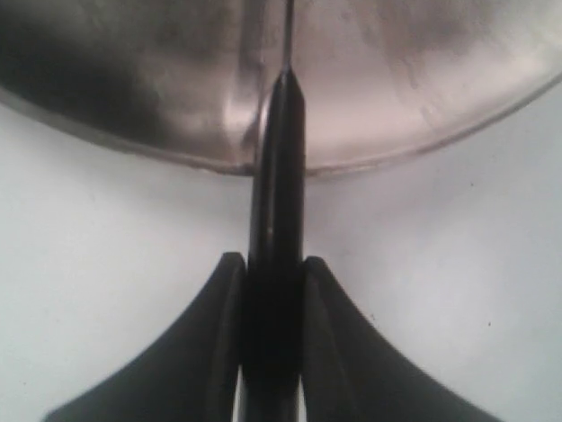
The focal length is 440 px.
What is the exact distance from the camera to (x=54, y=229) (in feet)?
0.42

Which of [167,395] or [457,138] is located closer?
[167,395]

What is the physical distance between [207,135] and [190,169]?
12 millimetres

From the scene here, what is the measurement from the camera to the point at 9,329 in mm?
133

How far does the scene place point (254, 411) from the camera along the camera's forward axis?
0.355 ft

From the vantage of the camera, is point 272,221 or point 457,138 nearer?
point 272,221

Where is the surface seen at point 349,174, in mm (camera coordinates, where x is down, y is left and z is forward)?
(-12, -23, 146)

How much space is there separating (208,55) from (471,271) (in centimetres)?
12.3

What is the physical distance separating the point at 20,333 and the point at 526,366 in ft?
0.63

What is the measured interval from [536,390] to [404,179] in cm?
12.1

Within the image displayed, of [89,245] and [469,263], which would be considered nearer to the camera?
[89,245]

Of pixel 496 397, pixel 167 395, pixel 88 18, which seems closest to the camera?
pixel 167 395

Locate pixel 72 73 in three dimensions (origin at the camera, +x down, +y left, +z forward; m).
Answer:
(-0.035, 0.053, 0.113)

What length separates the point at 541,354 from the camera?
0.629 feet

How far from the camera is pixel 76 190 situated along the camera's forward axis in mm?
126

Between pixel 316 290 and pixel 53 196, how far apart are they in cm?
7.9

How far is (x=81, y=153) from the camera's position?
4.84 inches

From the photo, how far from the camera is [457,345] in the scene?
0.587 feet

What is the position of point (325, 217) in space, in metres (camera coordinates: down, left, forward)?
(0.002, -0.015, 0.148)

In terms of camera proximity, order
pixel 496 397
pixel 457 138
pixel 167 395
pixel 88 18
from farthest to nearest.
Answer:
pixel 496 397 → pixel 457 138 → pixel 88 18 → pixel 167 395

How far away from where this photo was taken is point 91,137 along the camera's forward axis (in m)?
0.12

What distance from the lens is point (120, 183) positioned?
12.8cm

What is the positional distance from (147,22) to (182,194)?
1.92 inches
